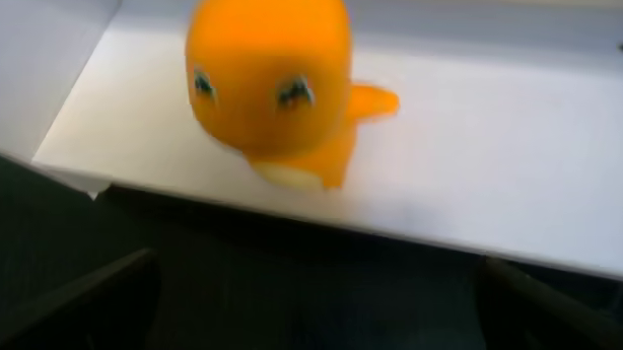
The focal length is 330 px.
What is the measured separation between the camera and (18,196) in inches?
13.22

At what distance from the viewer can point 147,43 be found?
0.278 metres

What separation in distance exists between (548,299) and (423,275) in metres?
0.214

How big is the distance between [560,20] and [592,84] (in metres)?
0.059

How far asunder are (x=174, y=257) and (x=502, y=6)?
346mm

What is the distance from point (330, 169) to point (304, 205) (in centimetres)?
3.5

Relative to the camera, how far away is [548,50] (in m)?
0.240

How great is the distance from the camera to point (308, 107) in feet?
0.373

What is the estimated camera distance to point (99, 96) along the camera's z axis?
0.260 metres

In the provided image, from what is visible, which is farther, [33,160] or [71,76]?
[71,76]

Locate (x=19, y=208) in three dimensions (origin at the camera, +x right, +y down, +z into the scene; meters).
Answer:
(-0.304, 0.035, 0.330)

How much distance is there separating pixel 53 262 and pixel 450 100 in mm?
376

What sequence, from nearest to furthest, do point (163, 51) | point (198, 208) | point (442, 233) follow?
point (442, 233)
point (163, 51)
point (198, 208)

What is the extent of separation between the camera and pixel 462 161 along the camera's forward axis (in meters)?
0.213

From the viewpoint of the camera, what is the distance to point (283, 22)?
0.333 ft

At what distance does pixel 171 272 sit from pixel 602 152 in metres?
0.333

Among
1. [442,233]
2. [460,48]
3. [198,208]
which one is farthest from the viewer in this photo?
[198,208]

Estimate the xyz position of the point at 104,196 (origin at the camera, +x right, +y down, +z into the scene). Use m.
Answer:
(-0.212, 0.022, 0.327)

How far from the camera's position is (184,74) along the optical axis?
0.261 m

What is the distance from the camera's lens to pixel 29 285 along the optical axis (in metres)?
0.297

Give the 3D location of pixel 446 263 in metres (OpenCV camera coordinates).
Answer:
(0.113, 0.073, 0.277)

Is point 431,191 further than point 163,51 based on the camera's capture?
No

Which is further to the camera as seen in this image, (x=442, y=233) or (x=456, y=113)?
(x=456, y=113)
